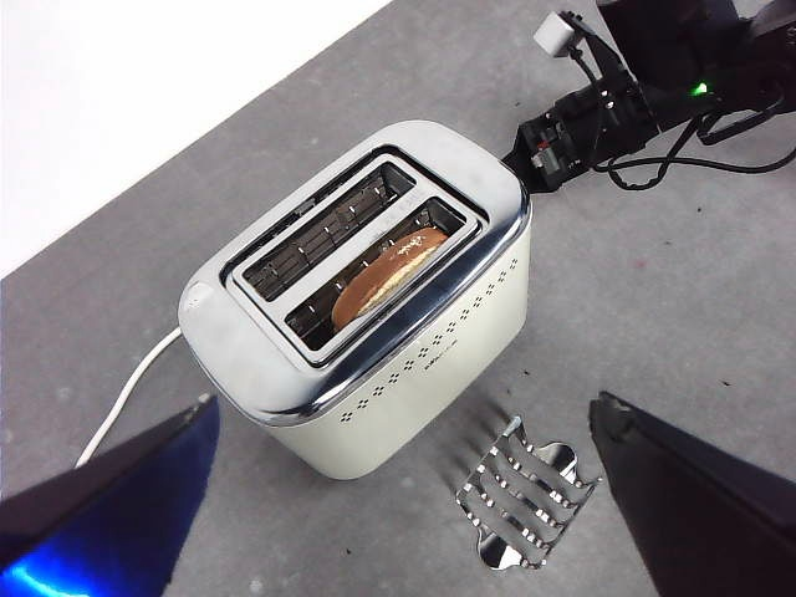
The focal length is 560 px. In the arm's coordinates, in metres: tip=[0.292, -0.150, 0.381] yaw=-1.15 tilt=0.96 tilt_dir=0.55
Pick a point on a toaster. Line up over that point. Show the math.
Toaster: at (343, 397)
Where the gripper would land: (501, 594)
Error right in the image ≈ -0.076 m
Error up in the image ≈ 0.091 m
Image right, in the arm's axes = (cos(yaw), sin(yaw)) = (cos(-1.15), sin(-1.15)) = (0.408, -0.913)
Image up, in the arm's axes = (-sin(yaw), cos(yaw)) = (0.913, 0.408)
Move = error right × image right + error up × image up = -0.076 × (0.408, -0.913) + 0.091 × (0.913, 0.408) = (0.052, 0.107) m
Goal = tip + move = (0.292, -0.150) + (0.052, 0.107) = (0.344, -0.043) m
Length of the move = √(0.052² + 0.107²) = 0.119 m
Lined up before moving (within 0.02 m)? 0.119 ≥ 0.02, so no
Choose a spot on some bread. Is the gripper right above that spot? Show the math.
Bread: at (379, 279)
Where the gripper would land: (501, 594)
Error right in the image ≈ -0.051 m
Error up in the image ≈ 0.167 m
Image right, in the arm's axes = (cos(yaw), sin(yaw)) = (cos(-1.15), sin(-1.15)) = (0.408, -0.913)
Image up, in the arm's axes = (-sin(yaw), cos(yaw)) = (0.913, 0.408)
Move = error right × image right + error up × image up = -0.051 × (0.408, -0.913) + 0.167 × (0.913, 0.408) = (0.132, 0.115) m
Goal = tip + move = (0.292, -0.150) + (0.132, 0.115) = (0.424, -0.035) m
Length of the move = √(0.132² + 0.115²) = 0.175 m
Lined up (within 0.02 m)? 0.175 ≥ 0.02, so no
